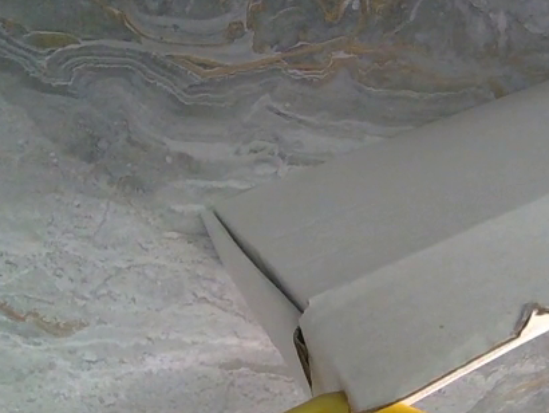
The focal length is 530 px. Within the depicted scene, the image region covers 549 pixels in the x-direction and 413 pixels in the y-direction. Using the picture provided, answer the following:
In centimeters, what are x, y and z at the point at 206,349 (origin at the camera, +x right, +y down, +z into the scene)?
(-2.9, 6.2, 23.3)

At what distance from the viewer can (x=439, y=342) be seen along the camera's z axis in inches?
3.44

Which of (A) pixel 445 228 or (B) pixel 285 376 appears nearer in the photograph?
(A) pixel 445 228

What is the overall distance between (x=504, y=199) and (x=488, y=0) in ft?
0.517

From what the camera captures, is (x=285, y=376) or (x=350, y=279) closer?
(x=350, y=279)

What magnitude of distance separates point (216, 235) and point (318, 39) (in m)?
0.092

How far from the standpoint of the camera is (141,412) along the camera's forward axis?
0.230m

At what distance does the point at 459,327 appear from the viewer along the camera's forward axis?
0.293ft

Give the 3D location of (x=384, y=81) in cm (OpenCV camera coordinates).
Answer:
(4.9, -5.6, 23.3)

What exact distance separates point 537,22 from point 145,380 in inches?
9.76

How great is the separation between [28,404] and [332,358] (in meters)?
0.175

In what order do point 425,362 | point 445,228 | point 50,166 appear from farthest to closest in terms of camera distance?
point 50,166
point 445,228
point 425,362

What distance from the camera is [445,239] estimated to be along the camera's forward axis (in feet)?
0.358

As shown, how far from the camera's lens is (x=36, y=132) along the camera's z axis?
20.2 centimetres

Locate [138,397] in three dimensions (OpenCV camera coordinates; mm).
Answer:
(-57, 81, 228)

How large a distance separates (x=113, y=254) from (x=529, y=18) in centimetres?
22.0

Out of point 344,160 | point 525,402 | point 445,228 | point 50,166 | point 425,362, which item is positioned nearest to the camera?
point 425,362

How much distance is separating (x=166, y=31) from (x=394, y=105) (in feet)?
0.331

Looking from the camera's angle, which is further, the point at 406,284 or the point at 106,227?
the point at 106,227

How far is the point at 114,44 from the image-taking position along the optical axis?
0.204m

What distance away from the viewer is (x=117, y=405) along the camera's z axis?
22.6cm

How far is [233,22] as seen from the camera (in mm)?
213

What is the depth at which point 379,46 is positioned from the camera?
22.9 centimetres
